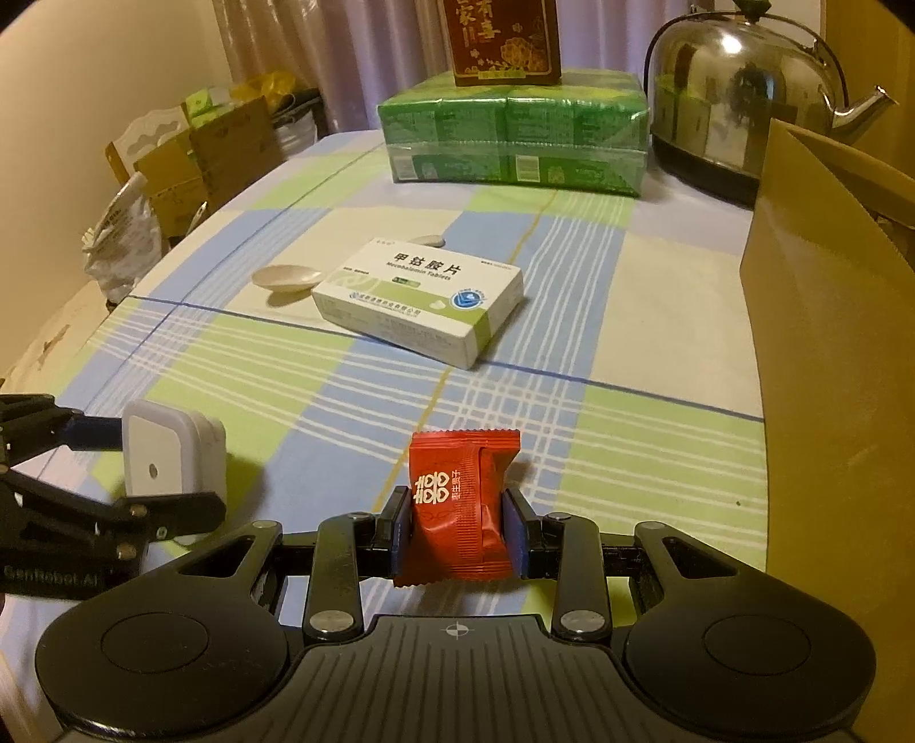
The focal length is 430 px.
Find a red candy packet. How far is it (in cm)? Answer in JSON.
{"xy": [460, 503], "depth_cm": 12.2}
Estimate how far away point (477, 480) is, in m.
0.125
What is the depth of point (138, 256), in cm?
85.2
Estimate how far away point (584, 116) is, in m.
0.304
